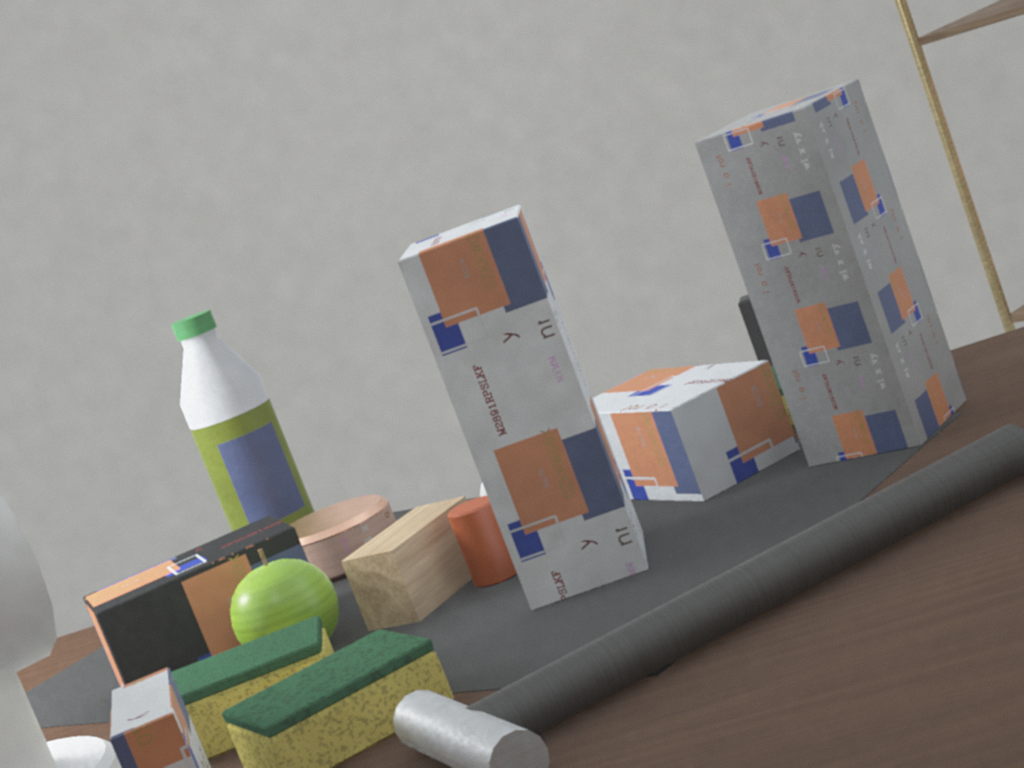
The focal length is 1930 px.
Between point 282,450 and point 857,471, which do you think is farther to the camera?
point 282,450

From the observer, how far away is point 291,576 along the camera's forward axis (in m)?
1.094

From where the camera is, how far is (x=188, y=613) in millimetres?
1133

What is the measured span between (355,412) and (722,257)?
2.903 feet

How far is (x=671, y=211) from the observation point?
4214 mm

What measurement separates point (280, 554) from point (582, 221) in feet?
10.245

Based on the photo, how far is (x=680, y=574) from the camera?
100.0 centimetres

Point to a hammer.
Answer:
[698,615]

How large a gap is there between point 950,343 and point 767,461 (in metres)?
3.206

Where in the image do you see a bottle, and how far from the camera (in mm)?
(236, 429), 1372 mm

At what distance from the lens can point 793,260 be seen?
1071 millimetres

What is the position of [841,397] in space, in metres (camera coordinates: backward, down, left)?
(-1.084, 0.008, -0.185)

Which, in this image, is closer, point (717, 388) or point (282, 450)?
point (717, 388)

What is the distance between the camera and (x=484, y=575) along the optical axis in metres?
1.113

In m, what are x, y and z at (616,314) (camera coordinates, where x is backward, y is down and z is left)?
(-4.260, -0.153, -0.230)

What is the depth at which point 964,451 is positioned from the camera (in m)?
0.936

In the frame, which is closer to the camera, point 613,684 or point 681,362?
point 613,684

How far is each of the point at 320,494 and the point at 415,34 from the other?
1.046 metres

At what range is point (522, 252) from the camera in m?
1.000
